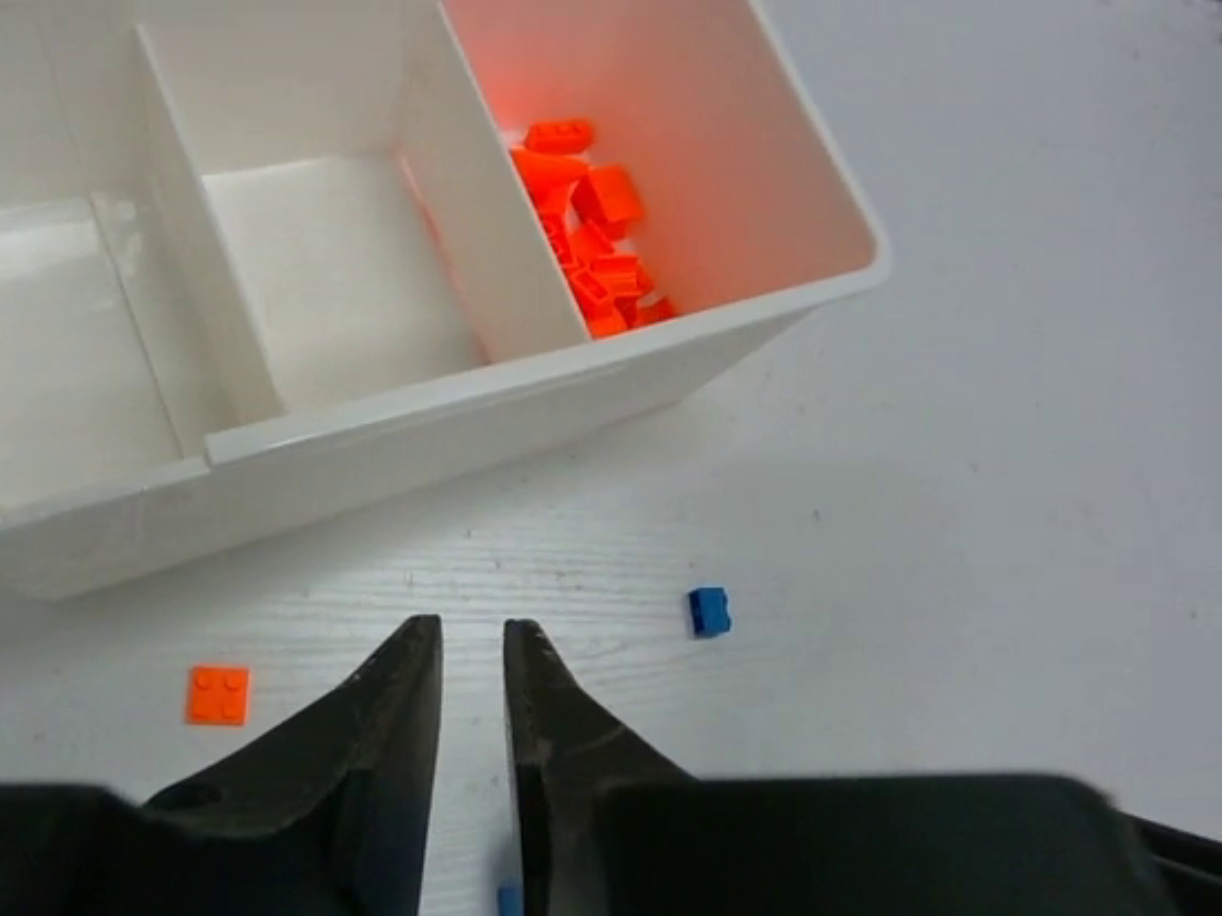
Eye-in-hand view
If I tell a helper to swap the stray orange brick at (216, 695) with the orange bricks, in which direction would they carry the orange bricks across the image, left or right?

left

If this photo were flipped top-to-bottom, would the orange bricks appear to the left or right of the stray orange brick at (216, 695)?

right

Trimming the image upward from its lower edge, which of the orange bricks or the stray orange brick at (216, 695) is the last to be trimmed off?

the orange bricks

